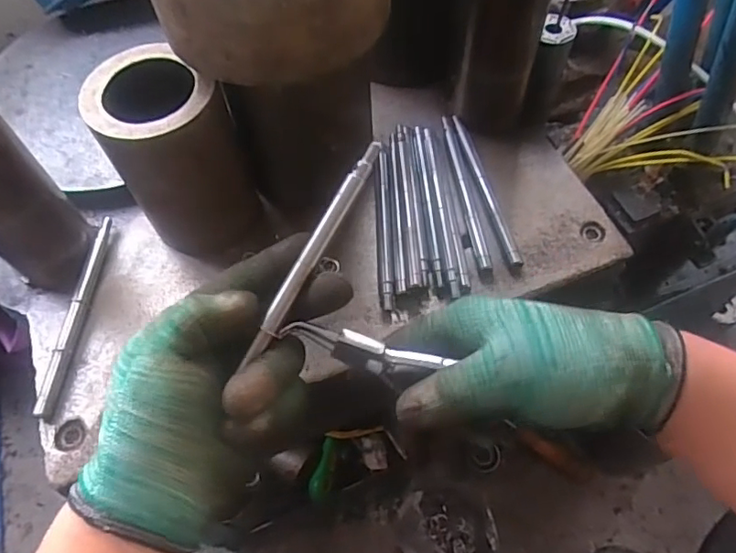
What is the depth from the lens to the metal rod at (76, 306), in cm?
42.1
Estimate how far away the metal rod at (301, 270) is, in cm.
29.9
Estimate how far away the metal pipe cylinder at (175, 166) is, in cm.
41.5
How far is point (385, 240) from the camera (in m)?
0.449
